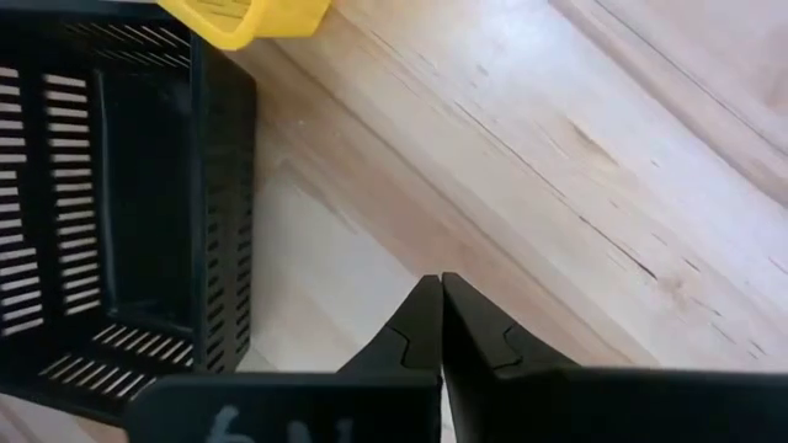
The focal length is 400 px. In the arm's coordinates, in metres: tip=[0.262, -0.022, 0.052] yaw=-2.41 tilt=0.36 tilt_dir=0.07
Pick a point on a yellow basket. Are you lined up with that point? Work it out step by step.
Yellow basket: pixel (228, 22)
Going straight down, the gripper lands at: (466, 249)
Gap right in the image: about -0.064 m
Gap up in the image: about 0.076 m
Image right, in the arm's axes = (cos(yaw), sin(yaw)) = (cos(-2.41), sin(-2.41)) = (-0.744, -0.668)
Image up, in the arm's axes = (-sin(yaw), cos(yaw)) = (0.668, -0.744)
Move = gap right * image right + gap up * image up = -0.064 * (-0.744, -0.668) + 0.076 * (0.668, -0.744) = (0.098, -0.014) m
Goal = tip + move = (0.262, -0.022) + (0.098, -0.014) = (0.360, -0.036) m
Distance to move = sqrt(0.098^2 + (-0.014)^2) = 0.099 m
Lined up (within 0.02 m)? 0.099 >= 0.02, so no
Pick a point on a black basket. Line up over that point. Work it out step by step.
Black basket: pixel (127, 100)
Going straight down, the gripper lands at: (466, 249)
Gap right in the image: about -0.159 m
Gap up in the image: about 0.066 m
Image right, in the arm's axes = (cos(yaw), sin(yaw)) = (cos(-2.41), sin(-2.41)) = (-0.744, -0.668)
Image up, in the arm's axes = (-sin(yaw), cos(yaw)) = (0.668, -0.744)
Move = gap right * image right + gap up * image up = -0.159 * (-0.744, -0.668) + 0.066 * (0.668, -0.744) = (0.162, 0.057) m
Goal = tip + move = (0.262, -0.022) + (0.162, 0.057) = (0.424, 0.035) m
Distance to move = sqrt(0.162^2 + 0.057^2) = 0.172 m
Lined up to begin with (within 0.02 m)? 0.172 >= 0.02, so no
